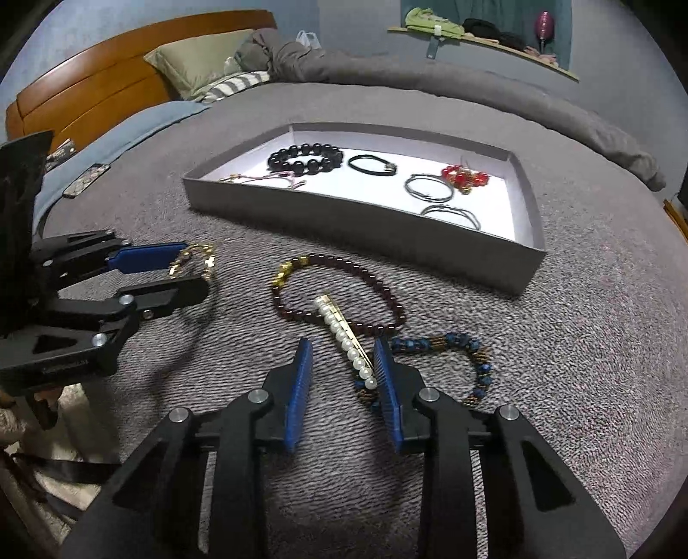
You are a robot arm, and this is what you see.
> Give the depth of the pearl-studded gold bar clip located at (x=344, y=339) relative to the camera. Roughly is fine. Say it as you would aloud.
Thirteen centimetres
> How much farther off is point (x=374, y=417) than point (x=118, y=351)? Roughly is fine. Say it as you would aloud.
Four centimetres
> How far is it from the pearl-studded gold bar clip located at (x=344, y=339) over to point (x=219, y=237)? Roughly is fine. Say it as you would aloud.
Thirteen centimetres
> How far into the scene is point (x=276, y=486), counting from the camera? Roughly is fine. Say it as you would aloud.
Ten centimetres
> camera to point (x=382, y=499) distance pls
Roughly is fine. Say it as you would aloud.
Nine centimetres
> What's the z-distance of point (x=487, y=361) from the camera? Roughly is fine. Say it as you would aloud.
Twelve centimetres
